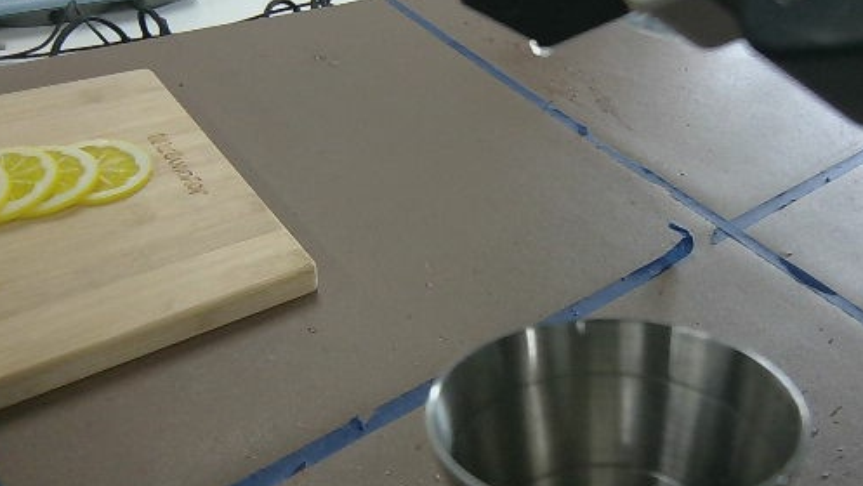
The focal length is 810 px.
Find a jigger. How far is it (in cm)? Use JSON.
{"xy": [619, 455], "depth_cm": 15.8}
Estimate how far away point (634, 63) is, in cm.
68.6
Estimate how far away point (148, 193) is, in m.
0.432
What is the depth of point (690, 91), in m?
0.657
